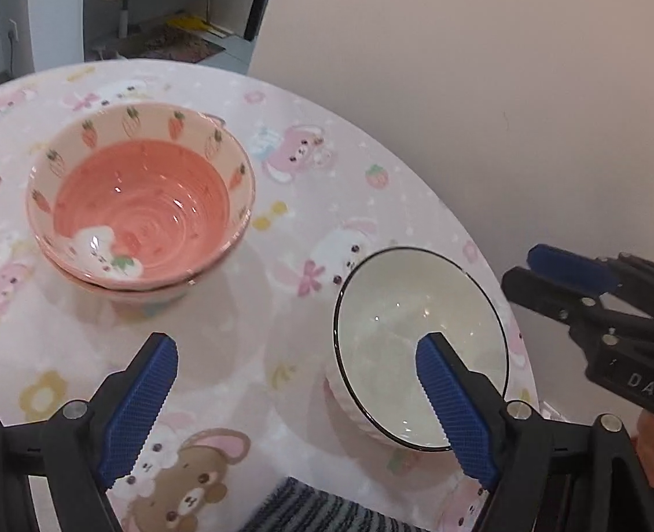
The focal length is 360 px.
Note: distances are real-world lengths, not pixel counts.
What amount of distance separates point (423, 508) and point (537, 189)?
39.2 centimetres

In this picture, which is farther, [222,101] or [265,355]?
[222,101]

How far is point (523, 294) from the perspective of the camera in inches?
6.13

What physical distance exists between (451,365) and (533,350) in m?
0.627

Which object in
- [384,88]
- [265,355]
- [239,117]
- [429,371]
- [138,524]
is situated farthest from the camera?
[384,88]

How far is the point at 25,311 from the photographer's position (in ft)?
0.520

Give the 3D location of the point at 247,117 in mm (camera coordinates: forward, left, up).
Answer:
(307, 73, 139)

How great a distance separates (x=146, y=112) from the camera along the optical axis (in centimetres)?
18.0

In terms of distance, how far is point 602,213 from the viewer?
1.191ft

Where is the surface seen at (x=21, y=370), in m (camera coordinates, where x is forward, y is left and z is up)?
(0.142, 0.174, -0.066)

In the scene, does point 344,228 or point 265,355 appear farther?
point 344,228

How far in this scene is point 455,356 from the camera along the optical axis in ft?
0.321

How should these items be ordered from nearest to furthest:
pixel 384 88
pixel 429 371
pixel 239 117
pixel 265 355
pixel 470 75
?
pixel 429 371 < pixel 265 355 < pixel 239 117 < pixel 470 75 < pixel 384 88

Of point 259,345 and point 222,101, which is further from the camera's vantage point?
point 222,101

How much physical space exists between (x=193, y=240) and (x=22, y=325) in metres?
0.126

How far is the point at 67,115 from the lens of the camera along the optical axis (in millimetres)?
234

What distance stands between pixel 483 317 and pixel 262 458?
15.6cm

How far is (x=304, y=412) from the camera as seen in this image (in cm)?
20.0

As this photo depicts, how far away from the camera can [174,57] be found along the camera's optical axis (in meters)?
1.436

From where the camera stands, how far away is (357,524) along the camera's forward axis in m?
0.150

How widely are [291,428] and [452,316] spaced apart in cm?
12.1

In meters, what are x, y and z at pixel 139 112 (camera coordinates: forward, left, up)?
(0.177, 0.112, 0.091)

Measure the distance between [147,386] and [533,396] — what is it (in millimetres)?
312
